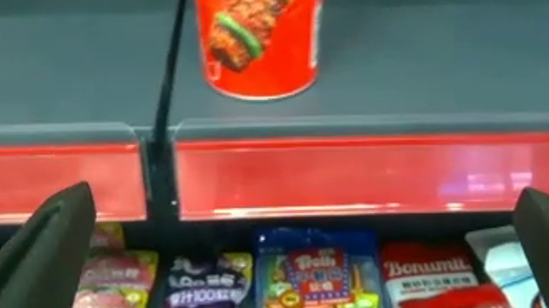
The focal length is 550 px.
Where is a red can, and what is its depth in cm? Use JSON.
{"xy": [255, 4], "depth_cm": 25.7}
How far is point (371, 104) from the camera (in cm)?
28.6
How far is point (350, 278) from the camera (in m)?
0.676
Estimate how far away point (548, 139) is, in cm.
27.2
